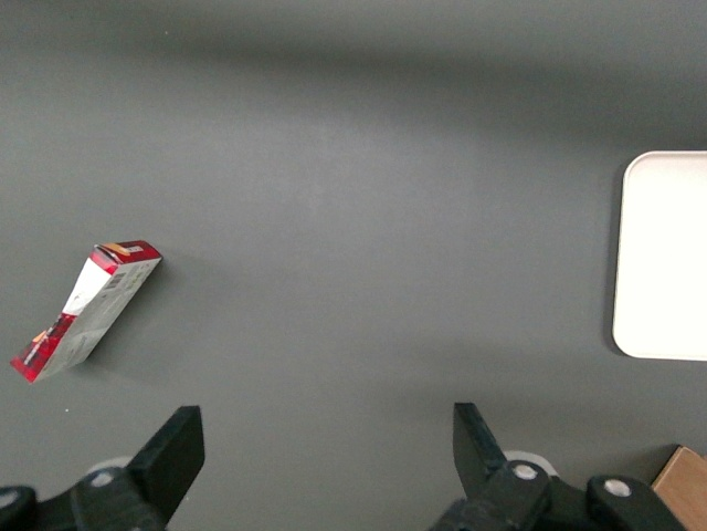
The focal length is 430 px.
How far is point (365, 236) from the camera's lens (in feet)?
1.969

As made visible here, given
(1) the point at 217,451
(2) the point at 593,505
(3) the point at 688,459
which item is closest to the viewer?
(2) the point at 593,505

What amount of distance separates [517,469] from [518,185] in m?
0.528

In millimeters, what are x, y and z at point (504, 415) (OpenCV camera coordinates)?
(207, 202, 598)

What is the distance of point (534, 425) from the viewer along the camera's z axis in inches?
23.40

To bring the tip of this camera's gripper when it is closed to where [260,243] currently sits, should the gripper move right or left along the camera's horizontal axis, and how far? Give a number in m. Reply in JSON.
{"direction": "left", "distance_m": 0.127}

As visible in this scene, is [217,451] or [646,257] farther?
[217,451]

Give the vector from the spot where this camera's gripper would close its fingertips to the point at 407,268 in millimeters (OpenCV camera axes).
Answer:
(82, -57, 434)

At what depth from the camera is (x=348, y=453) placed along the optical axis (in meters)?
0.626

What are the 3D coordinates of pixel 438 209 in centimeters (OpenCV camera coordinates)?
(11.1, -8.4, 58.7)

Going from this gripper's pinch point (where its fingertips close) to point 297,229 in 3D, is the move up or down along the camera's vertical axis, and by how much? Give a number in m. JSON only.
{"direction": "up", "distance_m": 0.112}

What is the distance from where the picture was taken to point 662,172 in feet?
1.809

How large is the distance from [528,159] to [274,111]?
354 mm

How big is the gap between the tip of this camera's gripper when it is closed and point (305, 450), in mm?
519

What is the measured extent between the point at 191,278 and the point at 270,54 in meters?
0.337

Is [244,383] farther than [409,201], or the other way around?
[244,383]

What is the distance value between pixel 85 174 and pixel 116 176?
5.0cm

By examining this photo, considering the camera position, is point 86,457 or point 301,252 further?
point 86,457

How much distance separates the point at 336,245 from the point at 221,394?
283 mm

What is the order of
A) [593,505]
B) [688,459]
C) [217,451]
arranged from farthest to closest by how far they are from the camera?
1. [217,451]
2. [688,459]
3. [593,505]

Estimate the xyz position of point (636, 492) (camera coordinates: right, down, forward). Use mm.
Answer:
(61, 48, 92)

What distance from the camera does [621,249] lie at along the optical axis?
564 mm

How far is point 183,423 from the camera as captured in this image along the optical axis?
0.133 meters

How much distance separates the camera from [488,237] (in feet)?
1.911

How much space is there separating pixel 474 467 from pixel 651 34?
648mm

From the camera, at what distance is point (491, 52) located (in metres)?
0.565

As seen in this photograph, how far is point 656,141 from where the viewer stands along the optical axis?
550 millimetres
